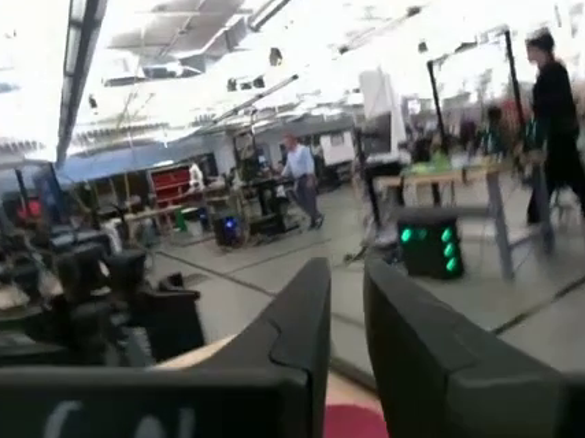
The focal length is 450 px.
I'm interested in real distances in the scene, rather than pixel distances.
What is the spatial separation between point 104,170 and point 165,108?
3.688 feet

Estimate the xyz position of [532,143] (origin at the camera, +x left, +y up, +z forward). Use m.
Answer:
(-2.130, 0.676, 3.811)

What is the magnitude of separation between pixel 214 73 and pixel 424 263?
3.894 meters

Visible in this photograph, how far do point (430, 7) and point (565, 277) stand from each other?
3.586 m

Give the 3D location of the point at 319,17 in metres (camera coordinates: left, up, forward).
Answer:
(-0.367, 2.699, 5.796)

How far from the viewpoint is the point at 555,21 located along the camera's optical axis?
4.525 meters

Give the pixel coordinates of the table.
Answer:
(454, 175)

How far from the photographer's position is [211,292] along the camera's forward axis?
4729 millimetres

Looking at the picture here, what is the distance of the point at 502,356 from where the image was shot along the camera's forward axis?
6.1 centimetres

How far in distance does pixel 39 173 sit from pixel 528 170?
5.055 metres

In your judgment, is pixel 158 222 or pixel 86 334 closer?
pixel 86 334

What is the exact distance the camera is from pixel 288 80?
600.6 cm

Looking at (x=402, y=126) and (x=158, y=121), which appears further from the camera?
(x=158, y=121)

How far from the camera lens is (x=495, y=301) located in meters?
3.084

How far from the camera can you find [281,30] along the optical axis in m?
5.910

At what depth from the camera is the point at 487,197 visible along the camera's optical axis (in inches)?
151.44

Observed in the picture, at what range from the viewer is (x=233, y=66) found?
19.792 ft

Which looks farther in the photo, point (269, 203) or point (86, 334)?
point (269, 203)
